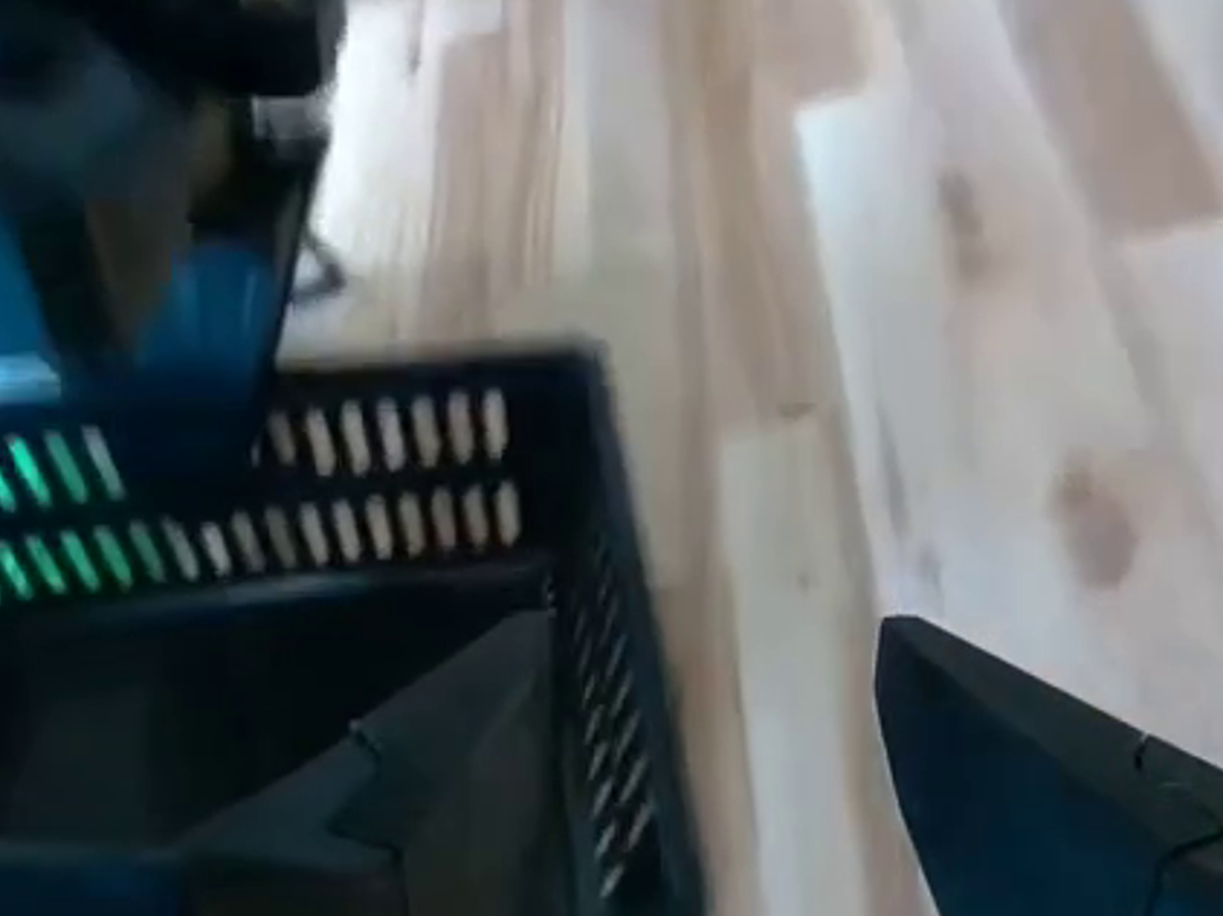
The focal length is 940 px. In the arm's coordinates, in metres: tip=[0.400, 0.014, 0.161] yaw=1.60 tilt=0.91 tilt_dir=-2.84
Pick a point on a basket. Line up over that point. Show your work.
Basket: at (7, 581)
Spot straight below the gripper: (893, 866)
Error right in the picture ≈ -0.248 m
Error up in the picture ≈ 0.081 m
Picture right, in the arm's axes = (cos(yaw), sin(yaw)) = (cos(1.60), sin(1.60)) = (-0.029, 1.000)
Picture up, in the arm's axes = (-sin(yaw), cos(yaw)) = (-1.000, -0.029)
Move = error right * picture right + error up * picture up = -0.248 * (-0.029, 1.000) + 0.081 * (-1.000, -0.029) = (-0.074, -0.250) m
New position = tip + move = (0.400, 0.014) + (-0.074, -0.250) = (0.326, -0.236) m
Length of the move = sqrt((-0.074)^2 + (-0.250)^2) = 0.261 m
Already lined up (within 0.02 m)? 0.261 >= 0.02, so no
